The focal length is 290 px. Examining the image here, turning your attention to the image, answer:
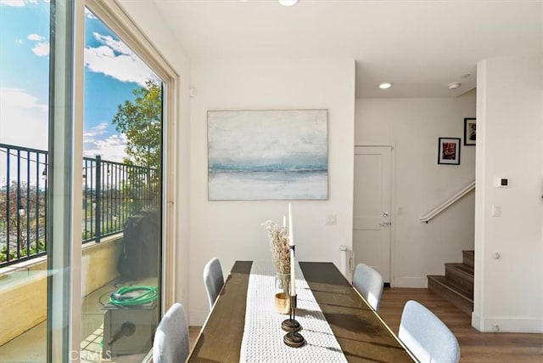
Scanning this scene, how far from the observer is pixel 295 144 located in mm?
2871

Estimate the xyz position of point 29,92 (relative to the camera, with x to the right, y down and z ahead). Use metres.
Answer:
(-0.91, -0.33, 1.09)

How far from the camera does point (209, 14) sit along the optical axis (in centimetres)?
217

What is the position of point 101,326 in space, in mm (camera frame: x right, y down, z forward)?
(-960, 819, 1639)

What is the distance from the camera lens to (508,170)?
2.86 m

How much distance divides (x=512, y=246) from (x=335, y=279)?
2.15m

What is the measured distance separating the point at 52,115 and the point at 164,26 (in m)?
1.38

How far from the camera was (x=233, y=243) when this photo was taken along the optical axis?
2.93 metres

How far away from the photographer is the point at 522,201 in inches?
112

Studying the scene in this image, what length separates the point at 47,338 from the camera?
3.94 ft

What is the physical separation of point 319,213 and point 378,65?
1659mm

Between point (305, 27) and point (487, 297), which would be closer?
point (305, 27)

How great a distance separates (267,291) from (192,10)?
79.0 inches

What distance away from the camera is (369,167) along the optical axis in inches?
165

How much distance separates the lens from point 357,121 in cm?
419

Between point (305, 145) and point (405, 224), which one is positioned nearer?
point (305, 145)

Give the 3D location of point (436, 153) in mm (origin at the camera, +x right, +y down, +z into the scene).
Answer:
(2355, -400, 4145)

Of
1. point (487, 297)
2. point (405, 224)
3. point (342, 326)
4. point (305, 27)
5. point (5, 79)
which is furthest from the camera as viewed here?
point (405, 224)

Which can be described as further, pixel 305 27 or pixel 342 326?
pixel 305 27

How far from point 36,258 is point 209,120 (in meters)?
2.00

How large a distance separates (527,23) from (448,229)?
2.71 meters

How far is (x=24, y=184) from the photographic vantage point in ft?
3.56

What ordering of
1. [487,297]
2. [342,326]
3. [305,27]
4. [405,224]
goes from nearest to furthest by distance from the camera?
[342,326]
[305,27]
[487,297]
[405,224]
